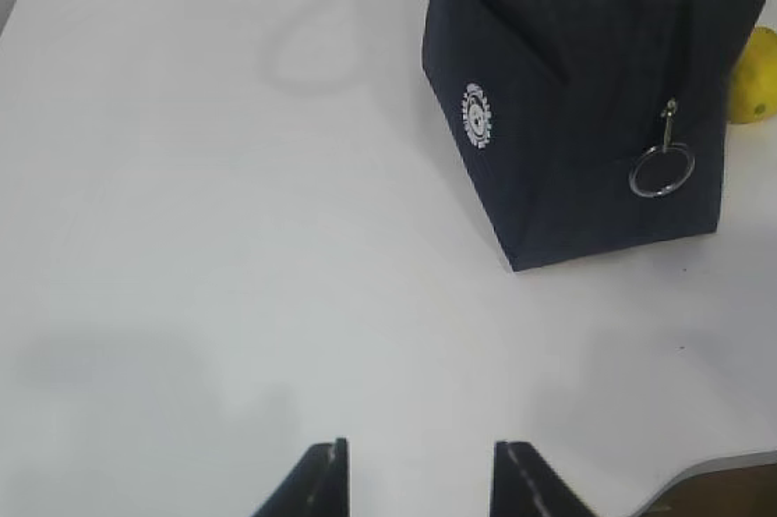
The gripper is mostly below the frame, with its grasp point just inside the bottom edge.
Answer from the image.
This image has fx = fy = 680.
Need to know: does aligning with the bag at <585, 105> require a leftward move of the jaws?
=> Nope
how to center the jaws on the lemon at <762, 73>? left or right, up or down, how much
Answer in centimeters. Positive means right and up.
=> (+20.5, +5.8)
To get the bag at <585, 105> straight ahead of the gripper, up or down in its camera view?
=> up
